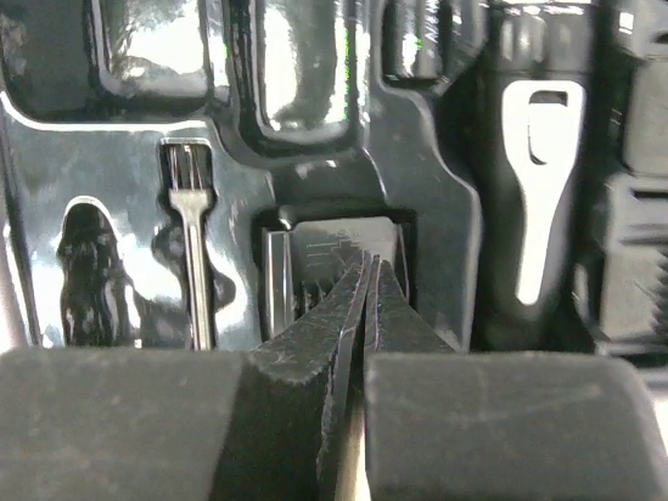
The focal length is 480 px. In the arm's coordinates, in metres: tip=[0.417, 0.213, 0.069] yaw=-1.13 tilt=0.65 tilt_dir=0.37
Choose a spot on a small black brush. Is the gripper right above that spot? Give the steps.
Small black brush: pixel (186, 159)
Where the gripper would land: (371, 266)
Error right in the image ≈ -0.053 m
Error up in the image ≈ 0.035 m
Image right, in the arm's axes = (cos(yaw), sin(yaw)) = (cos(-1.13), sin(-1.13)) = (0.427, -0.904)
Image up, in the arm's axes = (-sin(yaw), cos(yaw)) = (0.904, 0.427)
Move = error right × image right + error up × image up = -0.053 × (0.427, -0.904) + 0.035 × (0.904, 0.427) = (0.009, 0.063) m
New position = tip + move = (0.417, 0.213) + (0.009, 0.063) = (0.426, 0.276) m
Distance to move = √(0.009² + 0.063²) = 0.064 m
Lined up (within 0.02 m)? 0.064 ≥ 0.02, so no
